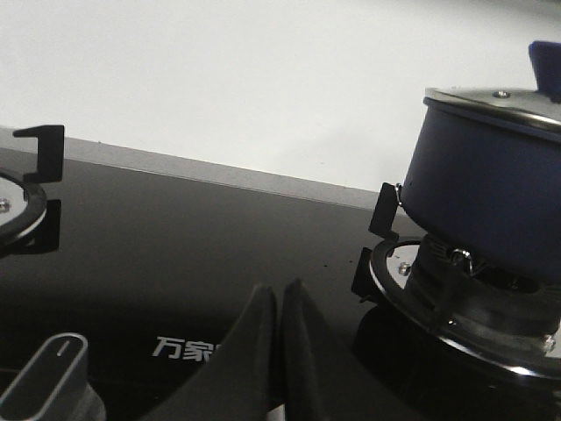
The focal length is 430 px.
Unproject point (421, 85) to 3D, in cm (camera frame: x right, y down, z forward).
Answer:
(17.8, -13.6, 55.0)

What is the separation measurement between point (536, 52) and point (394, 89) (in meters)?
0.268

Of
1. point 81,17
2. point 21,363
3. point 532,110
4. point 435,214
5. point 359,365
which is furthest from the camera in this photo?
point 81,17

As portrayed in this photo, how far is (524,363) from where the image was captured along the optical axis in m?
0.270

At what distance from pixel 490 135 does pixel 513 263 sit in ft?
0.256

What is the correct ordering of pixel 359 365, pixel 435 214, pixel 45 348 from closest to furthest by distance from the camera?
1. pixel 359 365
2. pixel 45 348
3. pixel 435 214

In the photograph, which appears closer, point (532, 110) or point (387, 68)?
point (532, 110)

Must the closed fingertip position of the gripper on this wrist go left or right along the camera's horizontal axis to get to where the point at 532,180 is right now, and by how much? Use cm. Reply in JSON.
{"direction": "right", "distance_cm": 14.1}

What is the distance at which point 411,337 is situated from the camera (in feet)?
0.953

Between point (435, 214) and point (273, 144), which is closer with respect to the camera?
point (435, 214)

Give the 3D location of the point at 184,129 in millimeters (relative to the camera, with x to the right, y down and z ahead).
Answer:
(-121, -80, 543)

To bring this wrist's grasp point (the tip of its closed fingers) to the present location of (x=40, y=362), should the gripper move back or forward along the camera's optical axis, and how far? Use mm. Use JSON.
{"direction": "forward", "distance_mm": 40}

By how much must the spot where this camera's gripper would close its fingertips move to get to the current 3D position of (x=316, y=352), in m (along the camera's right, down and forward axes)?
(0.007, -0.004, -0.036)

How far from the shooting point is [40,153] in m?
0.358

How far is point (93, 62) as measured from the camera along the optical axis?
506 mm

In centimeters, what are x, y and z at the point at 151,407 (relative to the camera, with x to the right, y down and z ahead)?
(-5.9, 9.8, 20.0)

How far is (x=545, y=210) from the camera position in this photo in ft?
0.800

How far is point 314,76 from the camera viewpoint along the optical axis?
53.4 centimetres

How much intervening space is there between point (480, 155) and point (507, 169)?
1.7 cm

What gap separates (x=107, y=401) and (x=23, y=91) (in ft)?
1.449

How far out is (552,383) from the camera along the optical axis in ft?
0.864

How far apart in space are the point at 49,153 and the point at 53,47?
7.98 inches

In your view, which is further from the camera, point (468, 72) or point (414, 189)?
point (468, 72)

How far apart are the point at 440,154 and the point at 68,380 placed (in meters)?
0.239

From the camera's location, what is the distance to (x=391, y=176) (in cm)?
58.9

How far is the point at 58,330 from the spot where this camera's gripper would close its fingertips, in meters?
0.172

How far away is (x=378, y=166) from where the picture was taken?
0.581m
